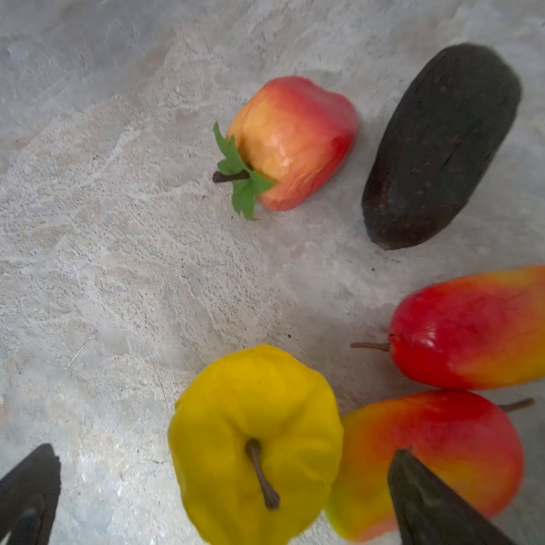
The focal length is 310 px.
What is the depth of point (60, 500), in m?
0.162
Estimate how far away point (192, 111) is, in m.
0.191
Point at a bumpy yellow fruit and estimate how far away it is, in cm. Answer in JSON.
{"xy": [256, 434], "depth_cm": 10.3}
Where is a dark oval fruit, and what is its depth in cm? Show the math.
Pixel: (440, 146)
Edges: (389, 121), (483, 175)
Size in the image = √((483 - 389)² + (175 - 121)²) = 108 px
True size ≈ 4.8 cm
Distance from the camera = focal length · true size / size in the image = 310 · 4.8 / 108 = 13.8 cm
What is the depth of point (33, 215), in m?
0.190
